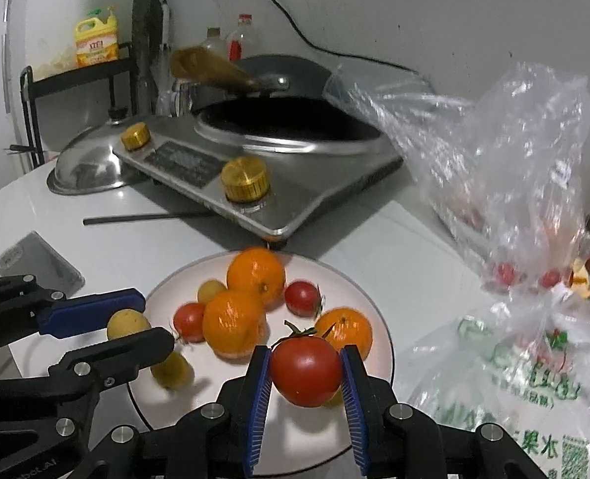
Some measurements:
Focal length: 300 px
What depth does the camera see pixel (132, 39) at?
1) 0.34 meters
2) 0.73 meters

2)

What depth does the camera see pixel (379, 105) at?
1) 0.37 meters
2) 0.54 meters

1)

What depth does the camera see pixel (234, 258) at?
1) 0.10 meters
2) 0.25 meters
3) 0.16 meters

2)

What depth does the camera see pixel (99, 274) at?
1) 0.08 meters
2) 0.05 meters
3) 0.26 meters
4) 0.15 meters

3)

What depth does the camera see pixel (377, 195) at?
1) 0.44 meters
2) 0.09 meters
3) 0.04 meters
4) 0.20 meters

1)

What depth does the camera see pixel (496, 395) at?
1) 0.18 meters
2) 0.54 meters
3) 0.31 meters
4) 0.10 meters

1)

